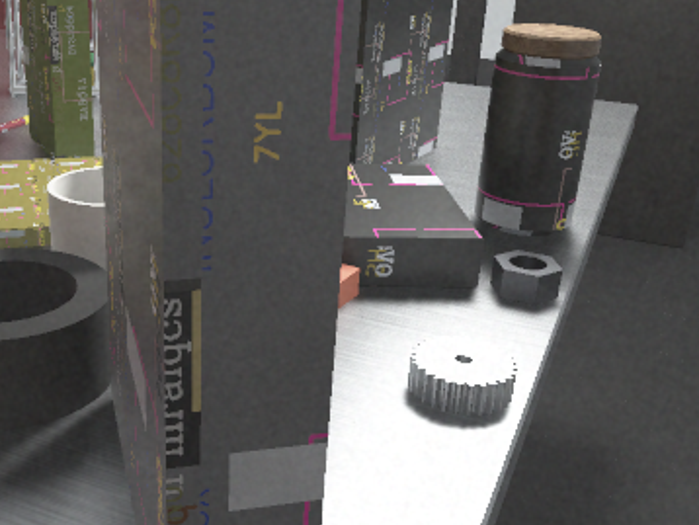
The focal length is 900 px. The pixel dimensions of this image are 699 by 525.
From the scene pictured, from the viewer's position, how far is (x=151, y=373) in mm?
266

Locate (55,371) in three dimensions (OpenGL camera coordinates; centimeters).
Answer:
(-13.9, -5.2, -41.6)

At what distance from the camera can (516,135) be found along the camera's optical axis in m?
0.680

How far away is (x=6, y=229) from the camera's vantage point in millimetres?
611

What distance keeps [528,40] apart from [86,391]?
1.324 ft

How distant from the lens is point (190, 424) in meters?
0.244

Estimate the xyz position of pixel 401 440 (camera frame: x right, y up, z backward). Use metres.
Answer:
(0.024, -0.085, -0.435)

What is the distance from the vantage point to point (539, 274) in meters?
0.586

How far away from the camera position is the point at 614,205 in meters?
2.485

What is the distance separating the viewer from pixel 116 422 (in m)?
0.427

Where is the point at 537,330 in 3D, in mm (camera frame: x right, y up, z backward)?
(113, -42, -557)

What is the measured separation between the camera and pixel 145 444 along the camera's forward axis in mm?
298

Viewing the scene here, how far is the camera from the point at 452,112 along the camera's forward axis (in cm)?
108.3
